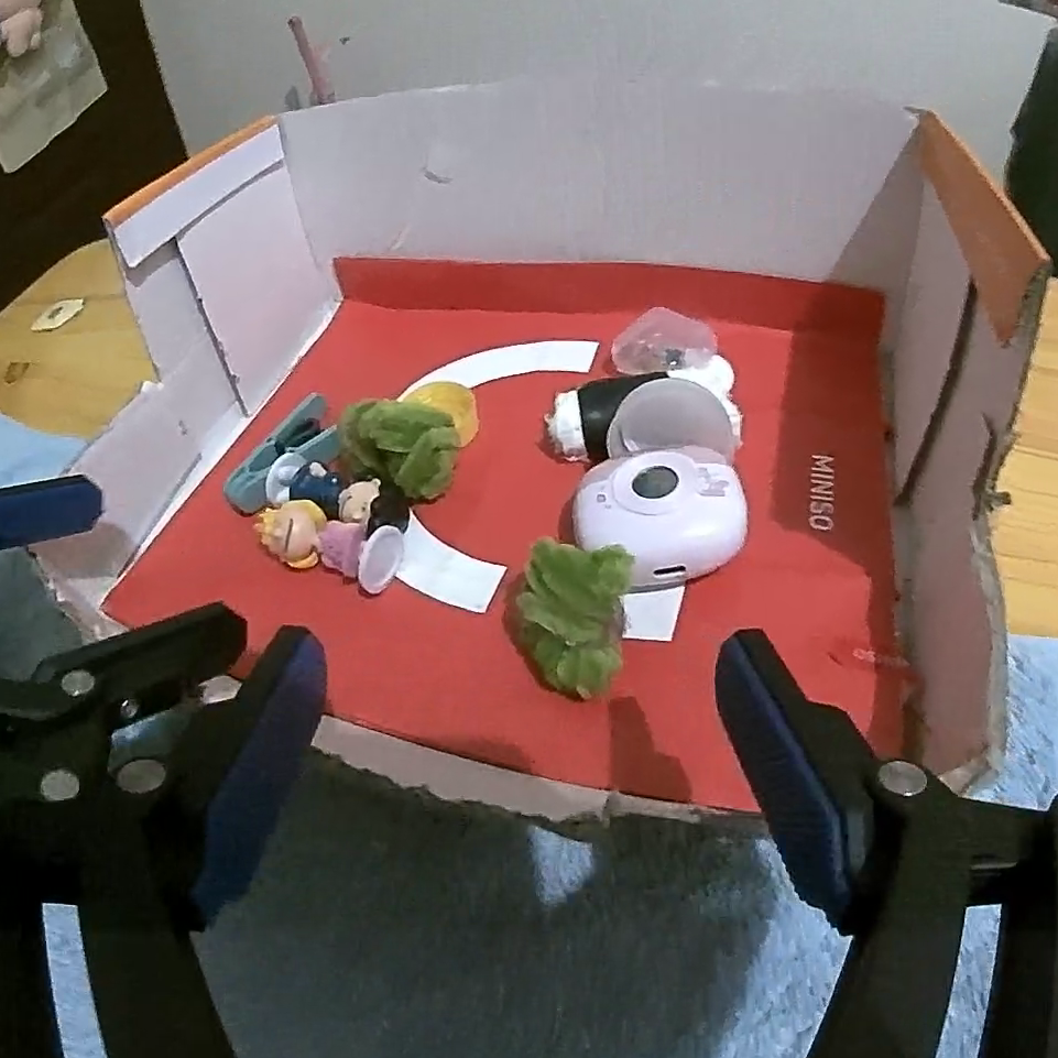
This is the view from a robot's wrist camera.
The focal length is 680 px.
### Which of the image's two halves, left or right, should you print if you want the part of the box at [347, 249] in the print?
Left

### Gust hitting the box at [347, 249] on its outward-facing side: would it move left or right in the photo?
Right

